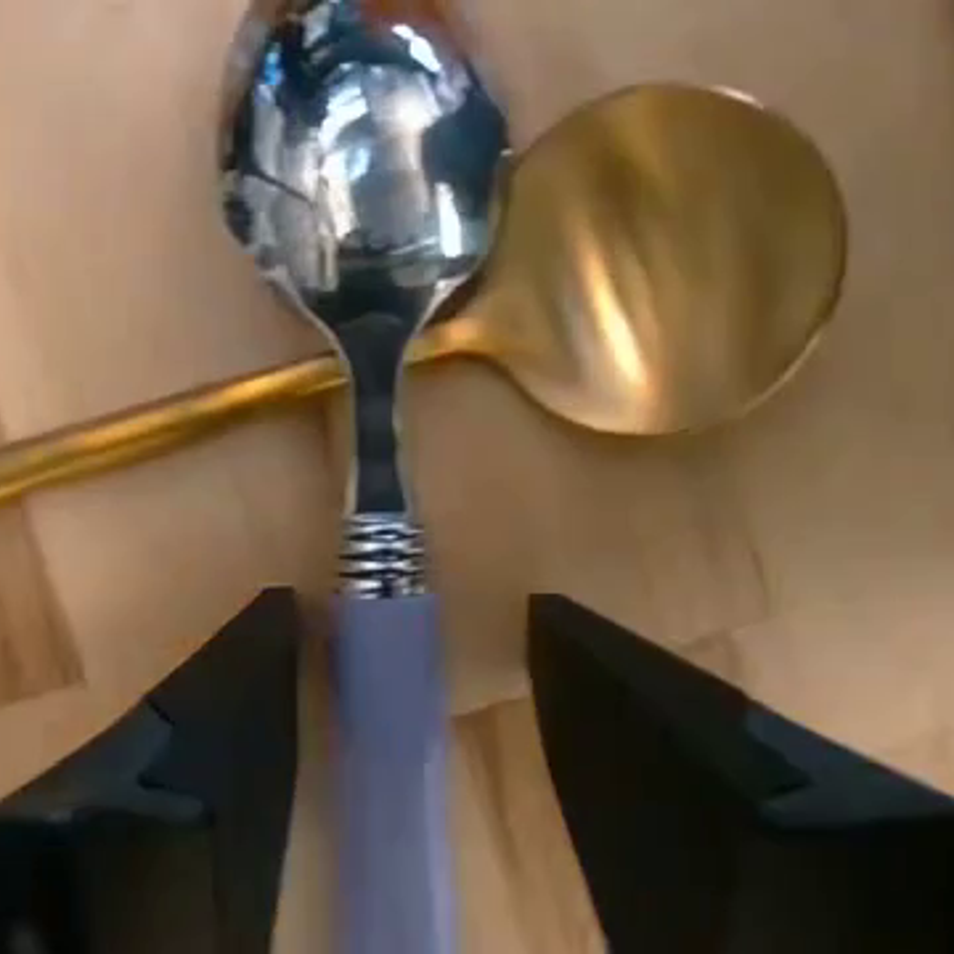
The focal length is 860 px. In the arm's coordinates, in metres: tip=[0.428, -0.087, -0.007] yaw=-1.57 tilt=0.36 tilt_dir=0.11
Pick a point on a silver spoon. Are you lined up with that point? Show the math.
Silver spoon: pixel (361, 147)
Spot straight below the gripper: (439, 622)
Offset right in the image ~ -0.010 m
Offset up in the image ~ 0.052 m
Image right, in the arm's axes = (cos(yaw), sin(yaw)) = (cos(-1.57), sin(-1.57)) = (0.001, -1.000)
Image up, in the arm's axes = (-sin(yaw), cos(yaw)) = (1.000, 0.001)
Move = offset right * image right + offset up * image up = -0.010 * (0.001, -1.000) + 0.052 * (1.000, 0.001) = (0.052, 0.010) m
New position = tip + move = (0.428, -0.087) + (0.052, 0.010) = (0.480, -0.077) m
Distance to move = sqrt(0.052**2 + 0.010**2) = 0.053 m
Lined up (within 0.02 m)? 0.053 >= 0.02, so no
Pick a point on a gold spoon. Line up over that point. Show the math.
Gold spoon: pixel (655, 253)
Spot straight below the gripper: (439, 622)
Offset right in the image ~ 0.021 m
Offset up in the image ~ 0.042 m
Image right, in the arm's axes = (cos(yaw), sin(yaw)) = (cos(-1.57), sin(-1.57)) = (0.001, -1.000)
Image up, in the arm's axes = (-sin(yaw), cos(yaw)) = (1.000, 0.001)
Move = offset right * image right + offset up * image up = 0.021 * (0.001, -1.000) + 0.042 * (1.000, 0.001) = (0.042, -0.021) m
New position = tip + move = (0.428, -0.087) + (0.042, -0.021) = (0.470, -0.108) m
Distance to move = sqrt(0.042**2 + (-0.021)**2) = 0.047 m
Already lined up (within 0.02 m)? 0.047 >= 0.02, so no
